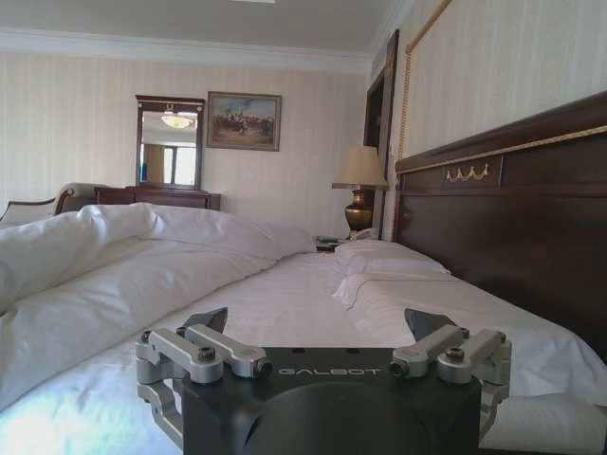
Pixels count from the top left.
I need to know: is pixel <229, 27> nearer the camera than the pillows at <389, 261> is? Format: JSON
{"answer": false}

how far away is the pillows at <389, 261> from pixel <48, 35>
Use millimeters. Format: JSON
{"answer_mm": 4437}

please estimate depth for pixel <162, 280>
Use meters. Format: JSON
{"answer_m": 0.999}

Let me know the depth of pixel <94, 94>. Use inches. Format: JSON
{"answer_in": 158.0}

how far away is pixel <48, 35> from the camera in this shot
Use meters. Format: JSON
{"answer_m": 3.919}

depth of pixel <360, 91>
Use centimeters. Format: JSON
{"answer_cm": 402.9}

